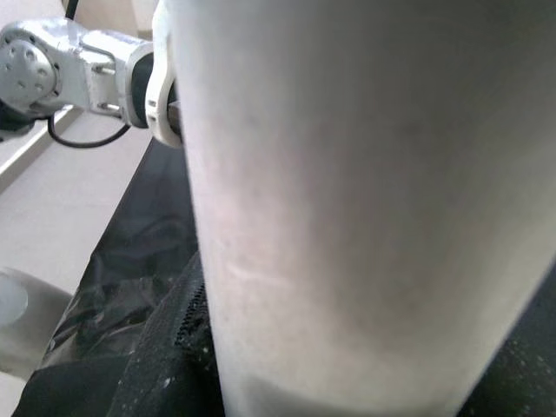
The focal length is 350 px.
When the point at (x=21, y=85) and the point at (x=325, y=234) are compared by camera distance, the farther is the point at (x=21, y=85).
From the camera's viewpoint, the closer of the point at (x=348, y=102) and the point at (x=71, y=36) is the point at (x=348, y=102).
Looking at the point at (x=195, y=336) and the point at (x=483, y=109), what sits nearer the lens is the point at (x=483, y=109).
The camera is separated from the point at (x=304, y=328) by 56 millimeters.
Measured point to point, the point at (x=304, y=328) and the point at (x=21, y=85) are 298 millimeters apart.
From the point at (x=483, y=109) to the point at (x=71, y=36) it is 289 millimeters.
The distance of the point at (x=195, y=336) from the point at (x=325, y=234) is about 35 millimeters.
